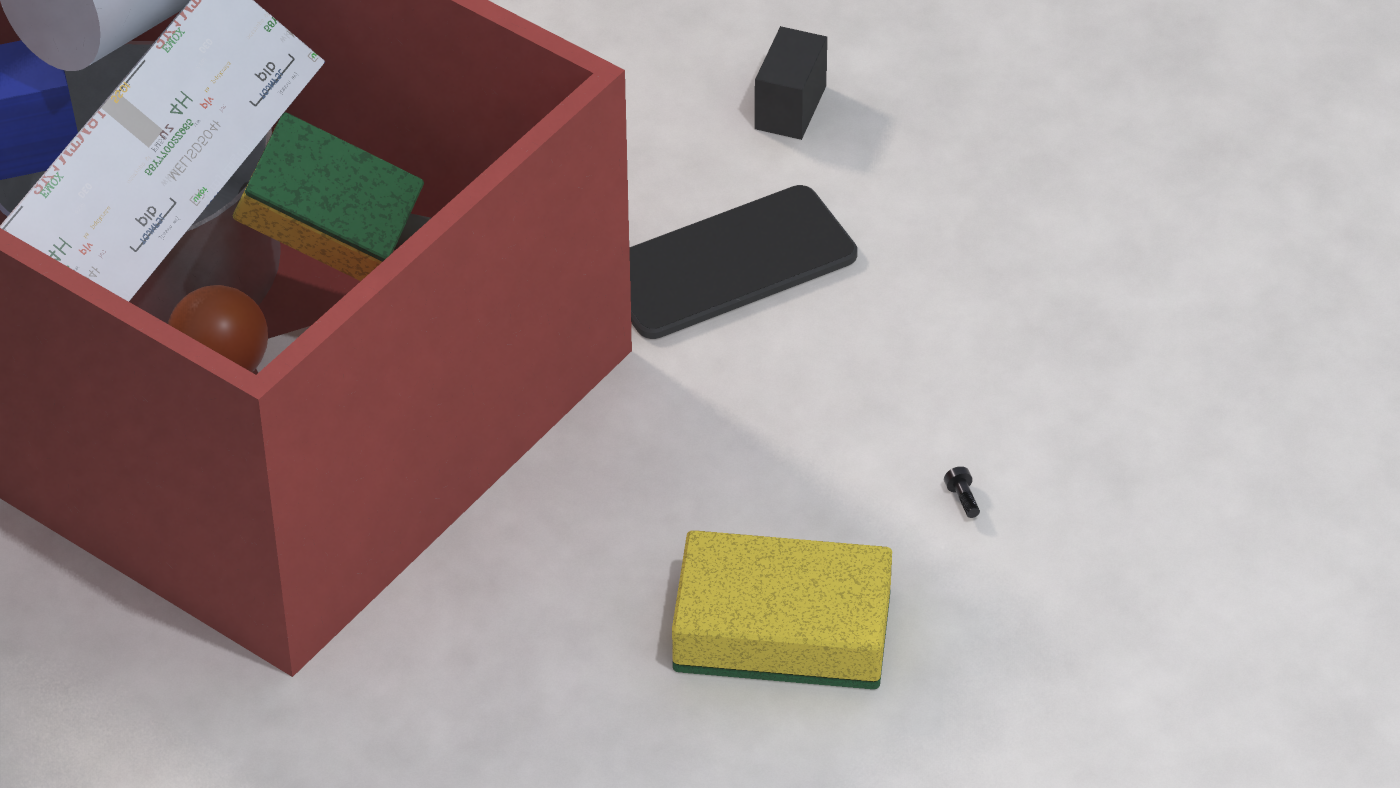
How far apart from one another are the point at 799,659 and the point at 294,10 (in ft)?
1.598

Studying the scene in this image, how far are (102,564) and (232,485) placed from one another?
17.6cm

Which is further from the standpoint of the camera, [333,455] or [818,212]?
[818,212]

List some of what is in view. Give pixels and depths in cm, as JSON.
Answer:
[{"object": "ball", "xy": [224, 323], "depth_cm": 230.0}, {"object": "block", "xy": [790, 82], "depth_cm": 248.4}]

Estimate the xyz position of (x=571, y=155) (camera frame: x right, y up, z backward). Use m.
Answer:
(-0.069, 0.128, -2.225)

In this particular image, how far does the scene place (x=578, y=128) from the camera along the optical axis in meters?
2.217

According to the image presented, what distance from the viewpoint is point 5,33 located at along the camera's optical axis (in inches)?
95.47

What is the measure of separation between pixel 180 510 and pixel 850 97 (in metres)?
0.558

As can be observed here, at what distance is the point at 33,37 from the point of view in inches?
89.84

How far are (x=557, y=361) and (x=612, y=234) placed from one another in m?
0.078

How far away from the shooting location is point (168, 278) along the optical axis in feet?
7.684

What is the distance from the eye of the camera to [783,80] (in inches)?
97.86

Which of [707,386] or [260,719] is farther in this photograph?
[707,386]

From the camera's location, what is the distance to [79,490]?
7.387 feet

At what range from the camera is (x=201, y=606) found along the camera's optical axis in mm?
2246

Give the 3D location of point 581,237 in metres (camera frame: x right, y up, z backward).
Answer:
(-0.065, 0.086, -2.277)

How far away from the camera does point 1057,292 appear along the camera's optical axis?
242.3 centimetres

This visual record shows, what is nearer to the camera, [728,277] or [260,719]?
[260,719]
